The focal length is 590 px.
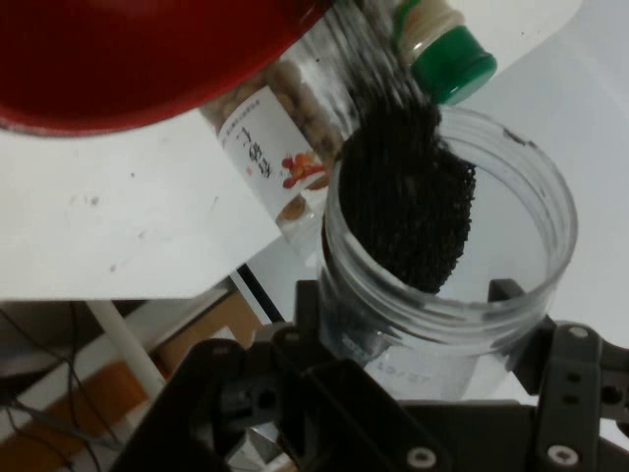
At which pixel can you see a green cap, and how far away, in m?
(444, 51), 0.275 m

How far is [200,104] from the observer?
0.764ft

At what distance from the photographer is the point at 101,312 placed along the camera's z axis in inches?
43.79

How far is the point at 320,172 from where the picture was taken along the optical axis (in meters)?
0.310

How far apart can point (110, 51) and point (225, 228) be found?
38.7 centimetres

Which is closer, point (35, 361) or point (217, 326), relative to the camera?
point (217, 326)

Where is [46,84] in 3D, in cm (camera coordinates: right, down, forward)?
(-8.5, -4.8, 19.0)

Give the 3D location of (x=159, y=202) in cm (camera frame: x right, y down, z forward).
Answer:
(-11.6, -2.5, 44.5)

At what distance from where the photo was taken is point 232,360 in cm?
13.3

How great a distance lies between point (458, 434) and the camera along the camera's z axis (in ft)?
0.354

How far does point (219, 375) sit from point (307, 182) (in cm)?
19.3

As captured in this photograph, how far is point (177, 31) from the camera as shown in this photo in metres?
0.225

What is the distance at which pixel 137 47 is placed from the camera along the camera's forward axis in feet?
0.718

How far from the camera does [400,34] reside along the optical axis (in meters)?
0.283

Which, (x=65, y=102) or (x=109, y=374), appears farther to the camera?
(x=109, y=374)

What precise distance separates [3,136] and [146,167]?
11.6 centimetres

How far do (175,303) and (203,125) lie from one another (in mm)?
807

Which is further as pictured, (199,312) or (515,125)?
(199,312)
